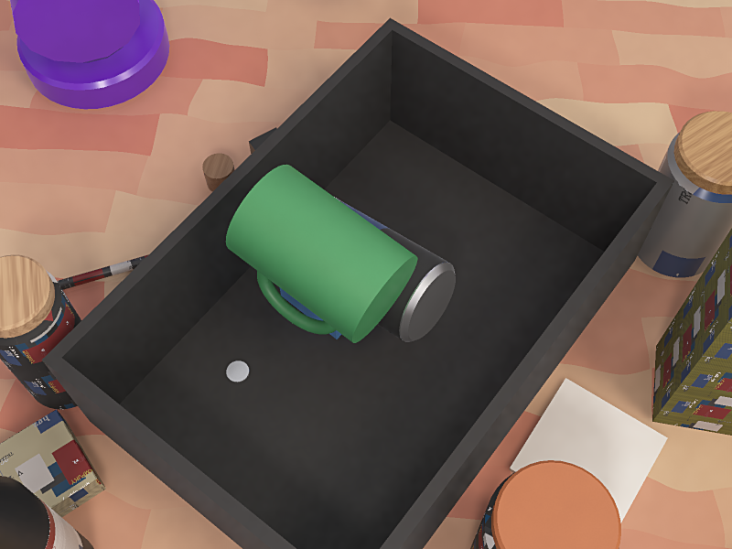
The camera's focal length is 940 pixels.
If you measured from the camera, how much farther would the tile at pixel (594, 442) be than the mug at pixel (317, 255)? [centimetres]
11.3 centimeters

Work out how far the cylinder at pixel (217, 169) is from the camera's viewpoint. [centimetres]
81.0 centimeters

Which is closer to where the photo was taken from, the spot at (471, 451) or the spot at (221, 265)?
the spot at (471, 451)

